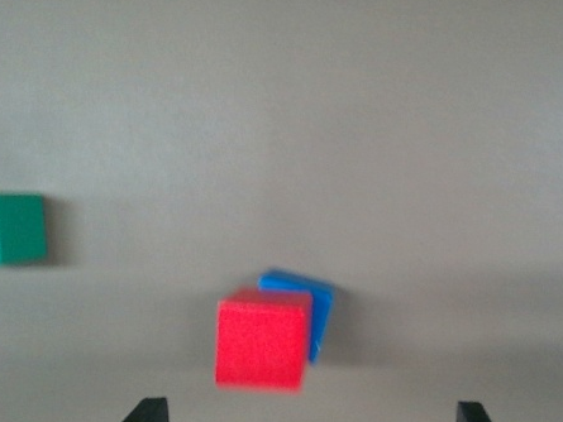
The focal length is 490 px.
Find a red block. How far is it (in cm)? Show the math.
Position in the image: (263, 325)
Edge pixels: (218, 336), (308, 342)
Apparent span = √((308 - 218)² + (342 - 336)²) = 90 px
Real span ≈ 5.1 cm
Distance from the camera = focal length × real span / apparent span = 490 × 5.1 / 90 = 27.8 cm
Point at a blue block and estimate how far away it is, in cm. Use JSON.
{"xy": [272, 281], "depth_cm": 33.7}
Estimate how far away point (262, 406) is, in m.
0.38
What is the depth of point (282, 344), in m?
0.28
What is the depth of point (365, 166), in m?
0.36
